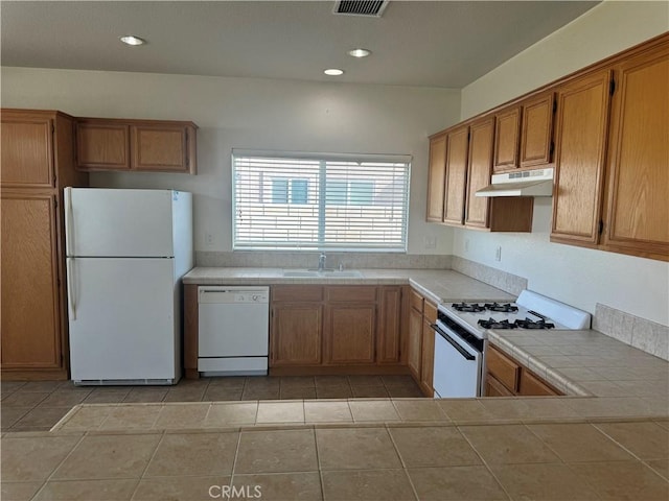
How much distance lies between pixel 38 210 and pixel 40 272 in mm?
515

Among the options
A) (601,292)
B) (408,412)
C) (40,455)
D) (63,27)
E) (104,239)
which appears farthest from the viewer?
(104,239)

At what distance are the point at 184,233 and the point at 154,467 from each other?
313 cm

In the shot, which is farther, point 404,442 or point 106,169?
point 106,169

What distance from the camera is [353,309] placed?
3.97 m

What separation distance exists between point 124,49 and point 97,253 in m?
1.59

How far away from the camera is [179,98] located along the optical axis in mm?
4137

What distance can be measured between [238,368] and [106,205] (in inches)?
69.1

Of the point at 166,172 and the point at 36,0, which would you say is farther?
the point at 166,172

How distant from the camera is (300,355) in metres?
3.97

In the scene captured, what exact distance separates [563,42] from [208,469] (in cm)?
306

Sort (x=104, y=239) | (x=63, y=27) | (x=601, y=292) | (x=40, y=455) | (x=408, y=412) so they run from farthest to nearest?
(x=104, y=239) > (x=63, y=27) > (x=601, y=292) > (x=408, y=412) > (x=40, y=455)

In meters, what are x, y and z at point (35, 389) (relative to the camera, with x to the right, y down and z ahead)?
(-2.44, 1.14, 3.62)

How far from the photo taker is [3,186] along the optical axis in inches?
140

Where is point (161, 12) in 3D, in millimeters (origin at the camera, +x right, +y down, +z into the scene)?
(-1033, -1426, 2656)

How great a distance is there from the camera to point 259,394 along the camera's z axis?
3.67m

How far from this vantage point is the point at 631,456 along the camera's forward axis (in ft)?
3.73

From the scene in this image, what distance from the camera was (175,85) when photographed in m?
4.12

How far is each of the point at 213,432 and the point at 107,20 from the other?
276 cm

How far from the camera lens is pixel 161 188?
420 cm

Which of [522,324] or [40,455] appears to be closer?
[40,455]

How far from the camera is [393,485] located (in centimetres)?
98

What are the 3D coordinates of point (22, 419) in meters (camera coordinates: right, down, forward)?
(-2.21, 1.20, 3.16)
